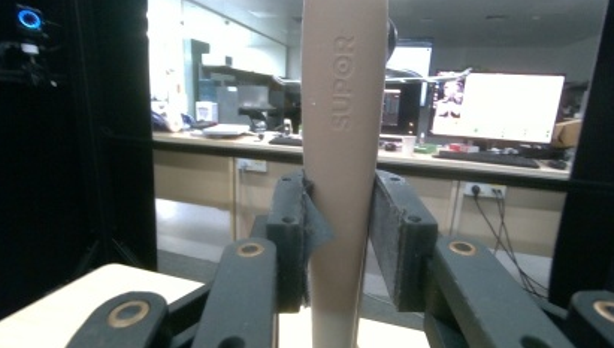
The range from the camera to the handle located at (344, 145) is 0.091 m.
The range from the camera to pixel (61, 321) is 0.520 m.
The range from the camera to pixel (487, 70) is 1.624 m.
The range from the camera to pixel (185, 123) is 2.055 m.
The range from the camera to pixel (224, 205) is 1.773 m.
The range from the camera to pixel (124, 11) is 1.264 m.
